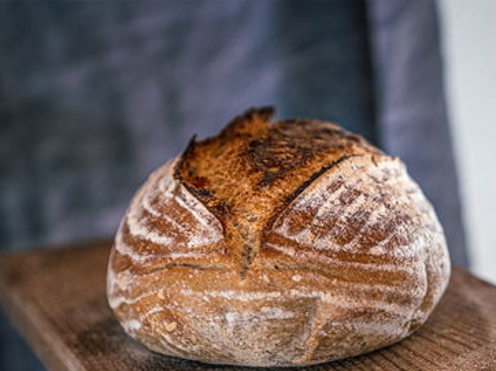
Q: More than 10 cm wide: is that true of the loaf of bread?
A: Yes.
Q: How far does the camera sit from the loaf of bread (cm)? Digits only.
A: 74.7
